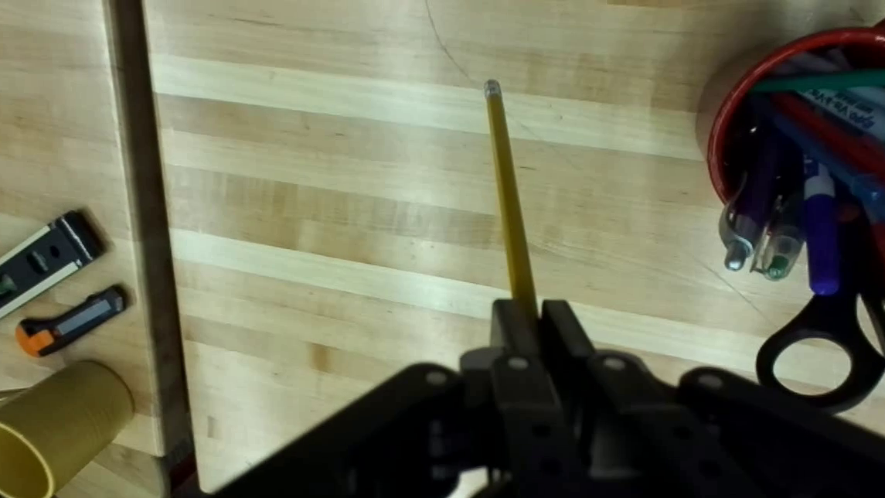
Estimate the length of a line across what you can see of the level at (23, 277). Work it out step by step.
Physical span ~ 4.4 cm
Edges: (7, 253), (36, 296)
Span in pixels = sqrt((36 - 7)**2 + (296 - 253)**2) = 52 px
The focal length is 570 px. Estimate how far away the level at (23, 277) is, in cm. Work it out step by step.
Distance from the camera = focal length * physical span / span in pixels = 570 * 4.4 / 52 = 48.2 cm
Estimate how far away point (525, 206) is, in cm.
37.7
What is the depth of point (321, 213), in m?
0.419
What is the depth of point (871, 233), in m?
0.232
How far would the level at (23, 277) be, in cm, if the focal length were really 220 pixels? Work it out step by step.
Distance from the camera = focal length * physical span / span in pixels = 220 * 4.4 / 52 = 18.6 cm
